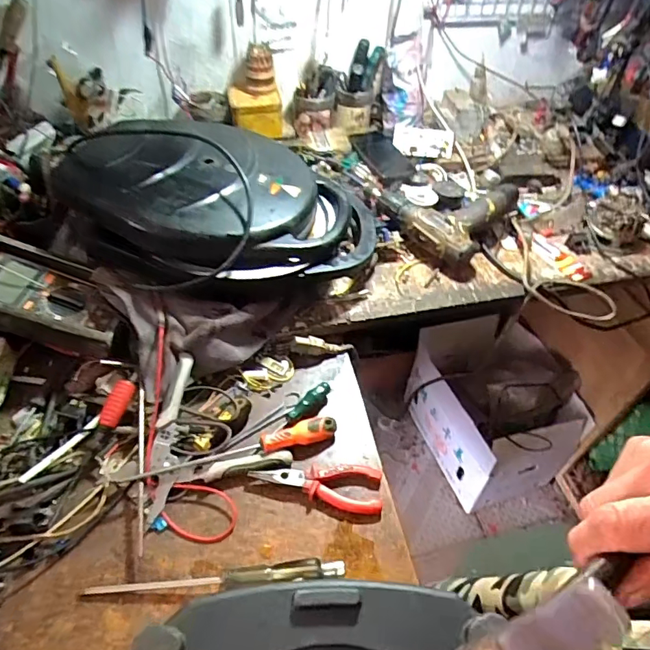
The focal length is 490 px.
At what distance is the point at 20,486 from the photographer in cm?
52.4

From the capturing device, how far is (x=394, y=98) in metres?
1.05

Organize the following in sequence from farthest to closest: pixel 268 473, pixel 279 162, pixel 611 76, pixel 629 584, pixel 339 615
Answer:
pixel 611 76 → pixel 279 162 → pixel 268 473 → pixel 339 615 → pixel 629 584

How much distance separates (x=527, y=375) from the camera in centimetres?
127.6

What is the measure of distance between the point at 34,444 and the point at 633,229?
3.005ft

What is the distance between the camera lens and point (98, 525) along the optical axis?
1.665 feet

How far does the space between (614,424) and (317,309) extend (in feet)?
2.88

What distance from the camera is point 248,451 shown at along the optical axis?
22.08 inches

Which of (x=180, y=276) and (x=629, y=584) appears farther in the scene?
(x=180, y=276)

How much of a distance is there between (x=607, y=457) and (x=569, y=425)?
196 millimetres

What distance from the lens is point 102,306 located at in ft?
2.07

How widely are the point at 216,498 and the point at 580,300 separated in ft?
2.01

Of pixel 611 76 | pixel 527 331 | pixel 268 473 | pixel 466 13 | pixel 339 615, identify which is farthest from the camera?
pixel 527 331

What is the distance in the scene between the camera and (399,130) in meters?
1.02

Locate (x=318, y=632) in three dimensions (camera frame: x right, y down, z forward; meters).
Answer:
(-0.003, 0.169, 0.271)

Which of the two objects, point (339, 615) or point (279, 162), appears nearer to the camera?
point (339, 615)

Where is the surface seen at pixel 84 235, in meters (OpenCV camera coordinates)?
(-0.318, -0.119, 0.653)

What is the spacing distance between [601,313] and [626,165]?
0.41 metres

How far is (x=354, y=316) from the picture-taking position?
2.291 ft

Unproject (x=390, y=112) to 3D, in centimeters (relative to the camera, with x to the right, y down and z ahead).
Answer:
(14.2, -46.3, 107.4)

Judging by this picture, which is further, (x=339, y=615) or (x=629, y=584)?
(x=339, y=615)

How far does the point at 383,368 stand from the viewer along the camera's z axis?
1447 mm

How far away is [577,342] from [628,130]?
53.2cm
